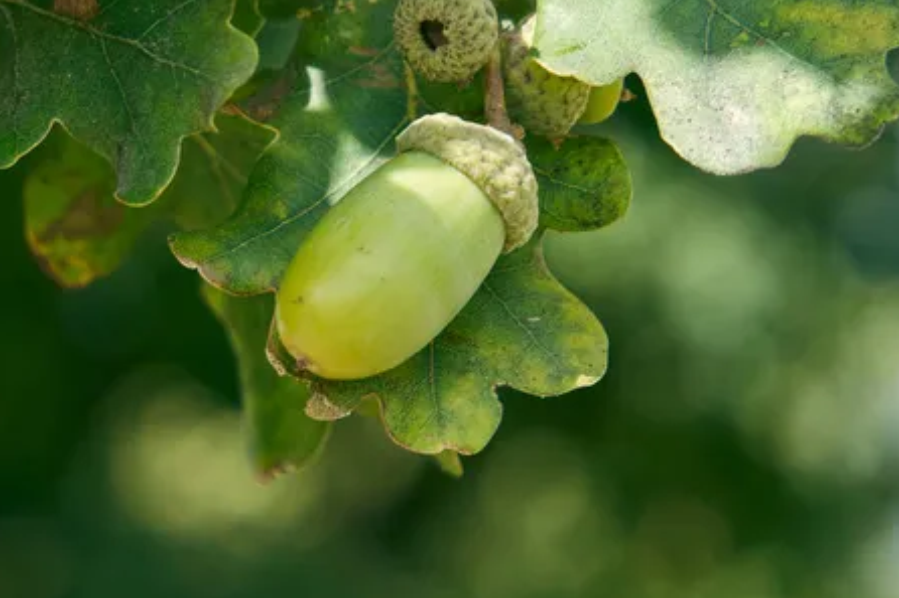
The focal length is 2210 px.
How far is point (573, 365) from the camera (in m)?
0.23
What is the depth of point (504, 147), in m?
0.23
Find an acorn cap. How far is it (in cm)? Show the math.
Position in the image: (482, 168)
Edge pixels: (420, 117), (537, 216)
Size in the image = sqrt((537 - 420)**2 + (216 - 117)**2) = 153 px
Physical size ~ 1.6 cm
Depth = focal length * physical size / size in the image = 2210 * 1.6 / 153 = 23.1 cm
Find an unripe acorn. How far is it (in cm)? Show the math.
Position in the image: (406, 248)
Edge pixels: (295, 361), (512, 139)
Size in the image = sqrt((512 - 295)**2 + (361 - 139)**2) = 310 px
Physical size ~ 3.0 cm
Depth = focal length * physical size / size in the image = 2210 * 3.0 / 310 = 21.4 cm
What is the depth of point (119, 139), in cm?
22.8
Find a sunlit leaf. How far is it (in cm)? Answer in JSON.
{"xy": [359, 141], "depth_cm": 23.8}
